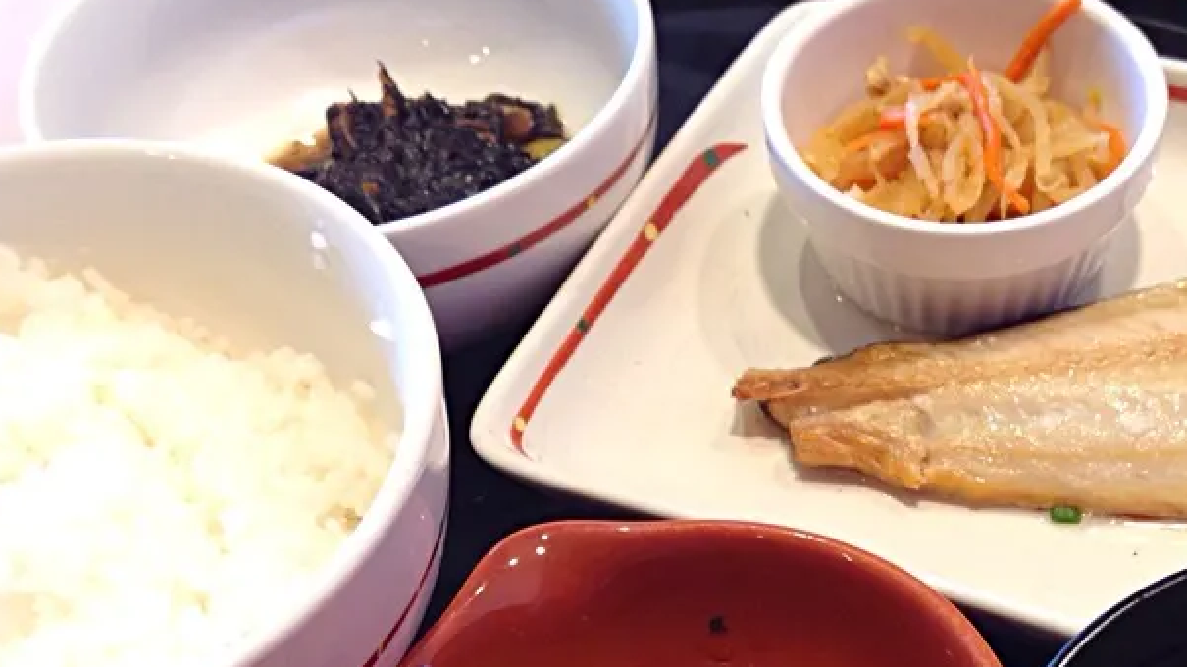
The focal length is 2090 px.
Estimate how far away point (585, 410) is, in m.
0.38
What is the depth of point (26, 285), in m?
0.34
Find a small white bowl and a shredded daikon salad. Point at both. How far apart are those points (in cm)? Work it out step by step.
Small white bowl: pixel (960, 252), depth ≈ 37.3 cm
Shredded daikon salad: pixel (968, 136), depth ≈ 39.1 cm
Offset across the image ≈ 2.5 cm
Depth offset = 39.1 - 37.3 = 1.8 cm
Straight-line distance = √(offset across the image² + depth offset²) = √(2.5² + 1.8²) = 3.1 cm
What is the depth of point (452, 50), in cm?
44.3
